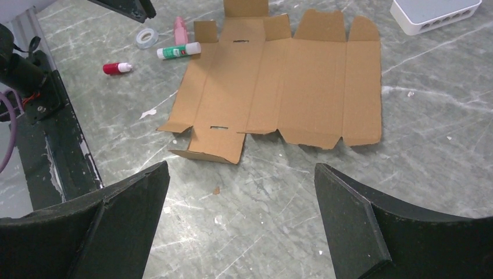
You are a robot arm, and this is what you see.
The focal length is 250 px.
(1) Find the left/right offset of the cardboard @ (x=269, y=81) relative to the tips of the gripper.
Solution: 3.5 centimetres to the right
(2) How far should the end effector advance along its axis to be level with the cardboard @ (x=269, y=81)?
Solution: 25.6 centimetres
